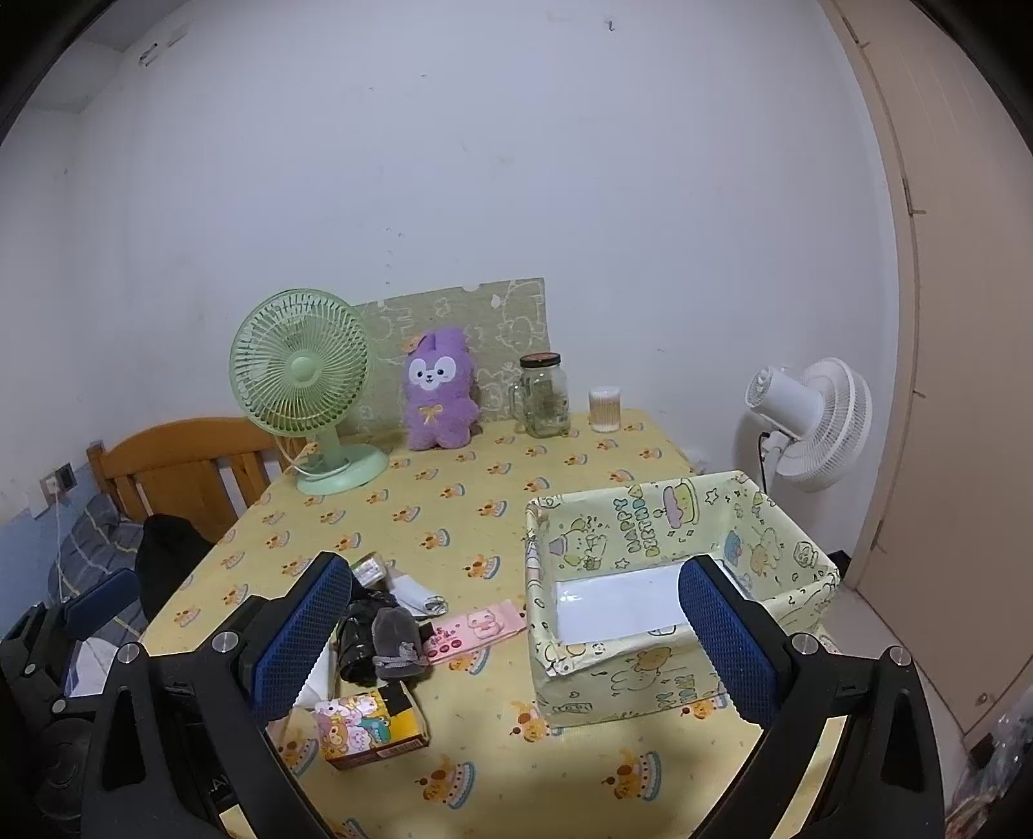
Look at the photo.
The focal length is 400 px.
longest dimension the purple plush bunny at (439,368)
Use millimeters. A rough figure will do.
226 mm end to end.

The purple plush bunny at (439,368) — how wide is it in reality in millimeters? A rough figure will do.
My estimate is 125 mm.

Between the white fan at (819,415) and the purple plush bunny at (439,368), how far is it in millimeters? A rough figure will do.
Estimated: 758 mm.

